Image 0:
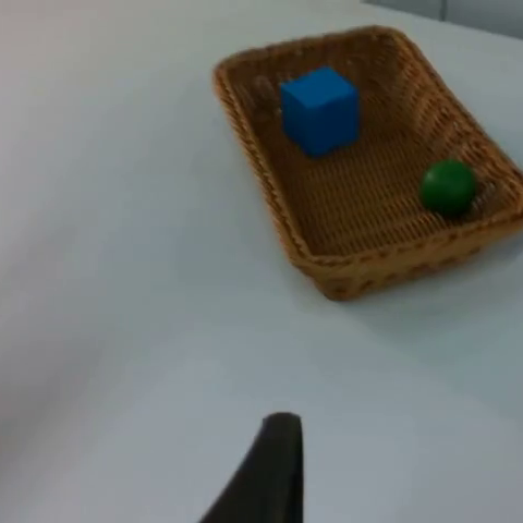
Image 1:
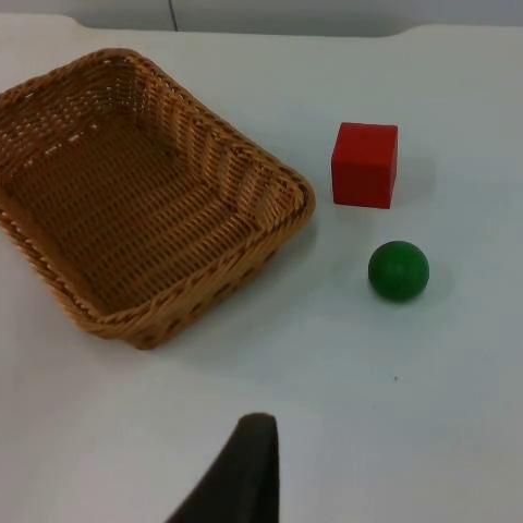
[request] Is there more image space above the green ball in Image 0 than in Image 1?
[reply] no
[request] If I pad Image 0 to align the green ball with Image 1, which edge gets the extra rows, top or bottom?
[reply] top
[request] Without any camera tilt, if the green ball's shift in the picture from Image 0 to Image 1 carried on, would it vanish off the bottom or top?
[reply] bottom
